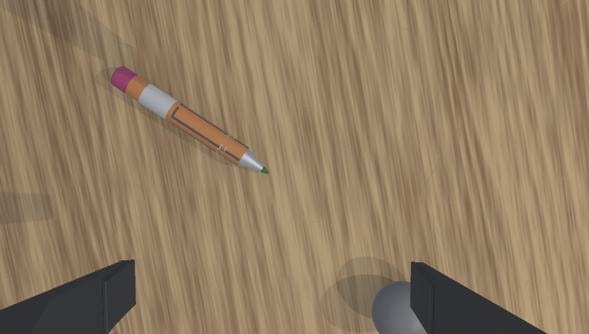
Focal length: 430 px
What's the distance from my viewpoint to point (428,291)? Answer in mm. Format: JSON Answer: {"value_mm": 126}
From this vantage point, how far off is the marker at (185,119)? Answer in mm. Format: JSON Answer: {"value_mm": 306}
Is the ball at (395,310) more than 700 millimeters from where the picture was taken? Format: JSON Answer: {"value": false}
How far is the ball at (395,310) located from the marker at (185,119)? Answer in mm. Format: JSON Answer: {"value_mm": 199}
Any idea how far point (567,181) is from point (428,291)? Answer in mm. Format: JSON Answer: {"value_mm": 264}
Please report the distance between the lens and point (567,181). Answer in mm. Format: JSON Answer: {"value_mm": 326}
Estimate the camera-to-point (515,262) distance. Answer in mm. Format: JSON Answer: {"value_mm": 331}
